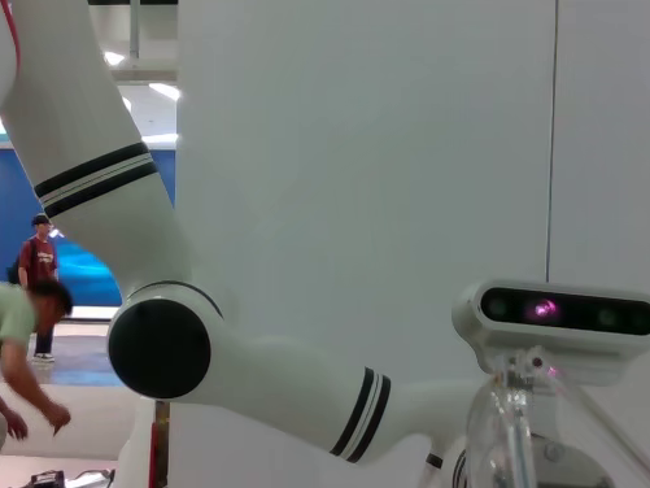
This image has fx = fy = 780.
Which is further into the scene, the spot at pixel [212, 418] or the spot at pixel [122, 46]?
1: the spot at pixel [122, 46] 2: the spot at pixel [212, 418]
1
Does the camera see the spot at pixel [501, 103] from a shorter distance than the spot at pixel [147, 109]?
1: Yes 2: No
1
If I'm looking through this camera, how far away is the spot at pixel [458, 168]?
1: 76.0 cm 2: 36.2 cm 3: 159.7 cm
1
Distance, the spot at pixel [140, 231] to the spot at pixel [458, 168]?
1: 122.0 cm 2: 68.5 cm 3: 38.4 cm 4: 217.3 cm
3
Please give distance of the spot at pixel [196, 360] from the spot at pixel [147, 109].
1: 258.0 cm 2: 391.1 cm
2
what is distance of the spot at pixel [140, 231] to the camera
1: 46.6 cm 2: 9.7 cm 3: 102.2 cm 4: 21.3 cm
1
